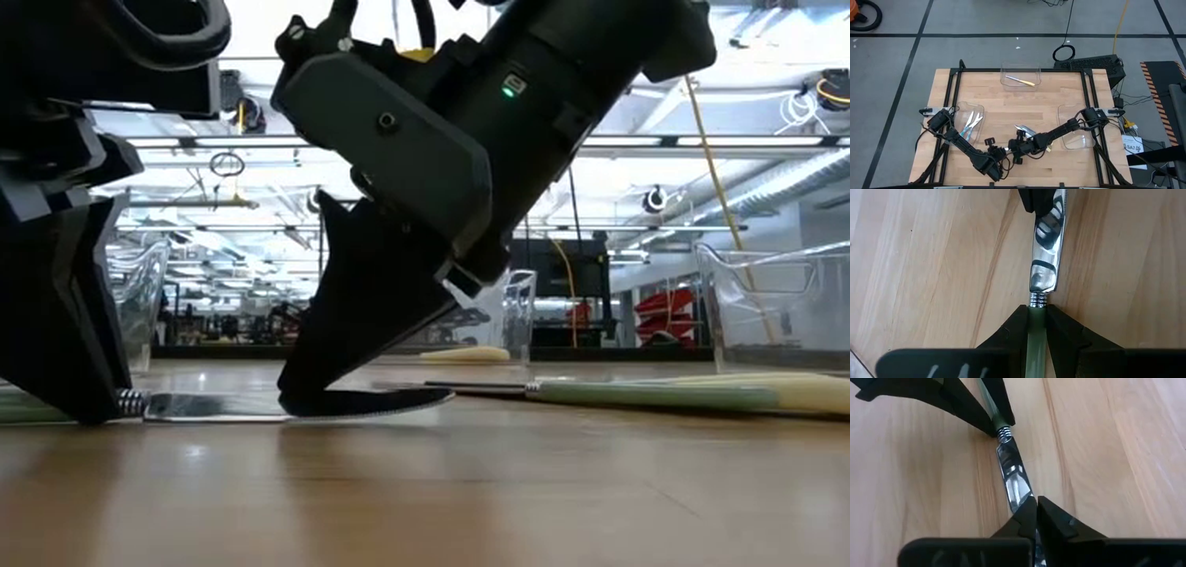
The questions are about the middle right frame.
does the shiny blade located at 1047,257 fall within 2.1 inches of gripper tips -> yes
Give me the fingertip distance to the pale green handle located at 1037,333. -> 16 millimetres
